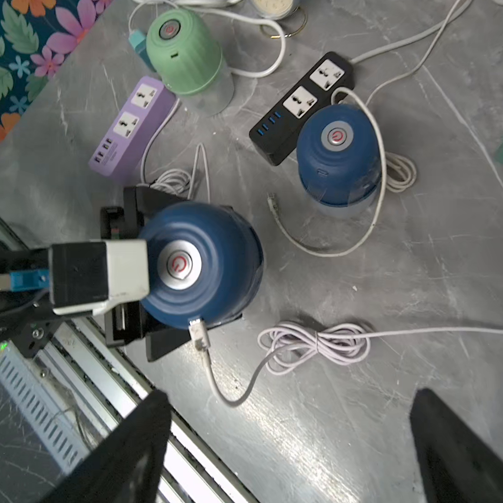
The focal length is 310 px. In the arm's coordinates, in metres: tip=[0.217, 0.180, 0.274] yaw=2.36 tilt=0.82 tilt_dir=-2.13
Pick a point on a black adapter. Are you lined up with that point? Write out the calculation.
Black adapter: at (274, 132)
Where the gripper would land if lowered straight down: (336, 363)
Error right in the image ≈ -0.063 m
Error up in the image ≈ 0.263 m
Image right, in the arm's axes = (cos(yaw), sin(yaw)) = (cos(2.36), sin(2.36)) = (-0.710, 0.704)
Image up, in the arm's axes = (-sin(yaw), cos(yaw)) = (-0.704, -0.710)
Move = error right * image right + error up * image up = -0.063 * (-0.710, 0.704) + 0.263 * (-0.704, -0.710) = (-0.140, -0.231) m
Goal = tip + move = (0.217, 0.180) + (-0.140, -0.231) = (0.077, -0.051) m
Distance to move = sqrt((-0.140)^2 + (-0.231)^2) = 0.270 m
Lined up (within 0.02 m)? 0.270 >= 0.02, so no
